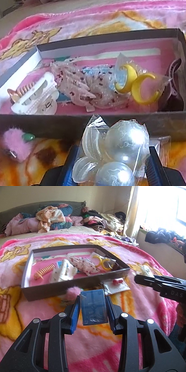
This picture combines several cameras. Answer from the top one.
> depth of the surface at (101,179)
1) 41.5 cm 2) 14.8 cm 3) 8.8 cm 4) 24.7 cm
3
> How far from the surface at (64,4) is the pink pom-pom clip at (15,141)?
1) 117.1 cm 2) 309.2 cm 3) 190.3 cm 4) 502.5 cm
1
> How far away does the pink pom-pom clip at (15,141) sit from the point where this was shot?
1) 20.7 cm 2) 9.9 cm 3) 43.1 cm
1
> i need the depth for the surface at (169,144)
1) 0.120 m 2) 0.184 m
2
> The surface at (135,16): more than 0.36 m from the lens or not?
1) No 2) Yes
2
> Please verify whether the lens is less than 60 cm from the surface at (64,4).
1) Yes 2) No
2
